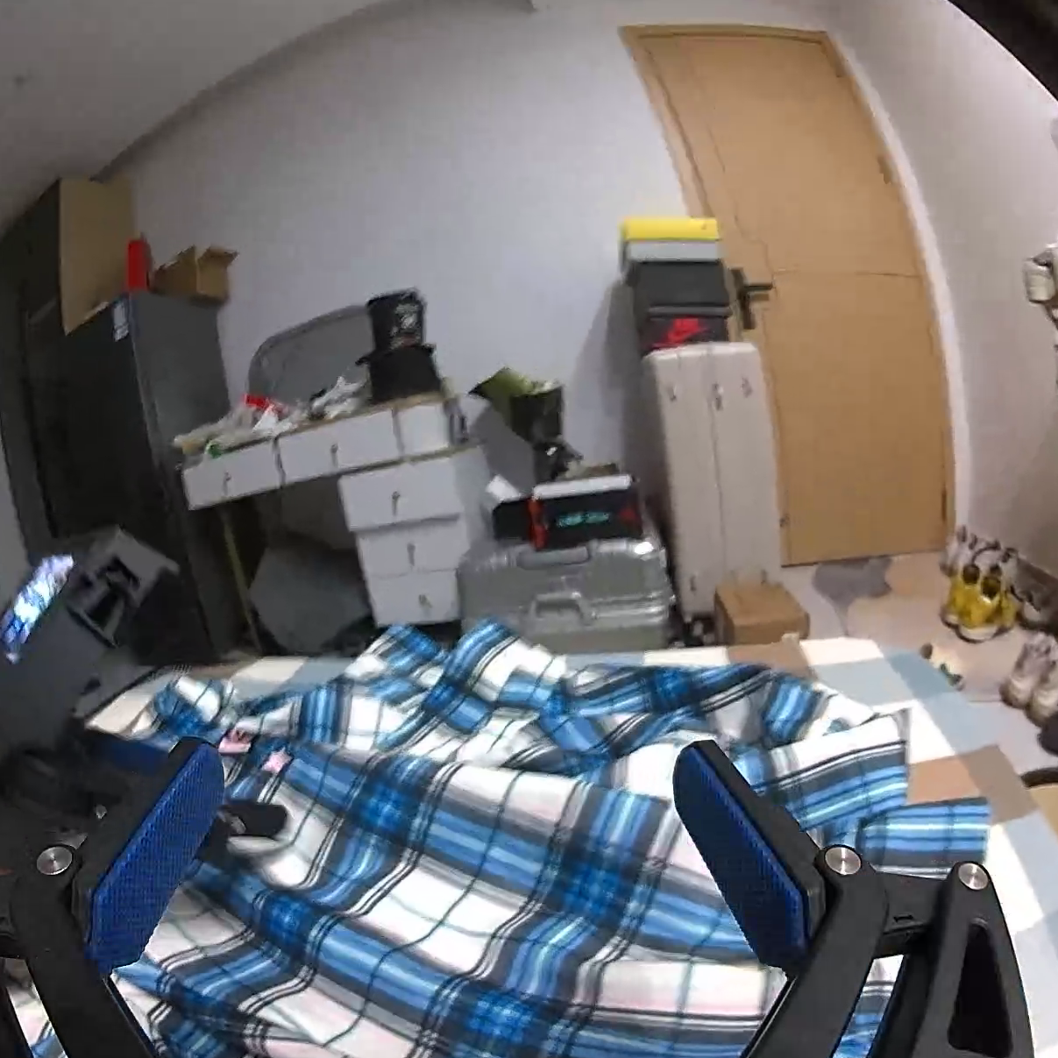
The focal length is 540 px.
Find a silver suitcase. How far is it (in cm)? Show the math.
Position in the image: (602, 596)
Edges: (461, 605), (671, 587)
Span in the image = sqrt((671 - 461)**2 + (605 - 587)**2) = 211 px
Actual span ~ 46.5 cm
Depth = focal length * actual span / span in the image = 540 * 46.5 / 211 = 119.0 cm
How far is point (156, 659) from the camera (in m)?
1.813
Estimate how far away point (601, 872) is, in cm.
18.3
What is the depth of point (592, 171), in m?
1.272
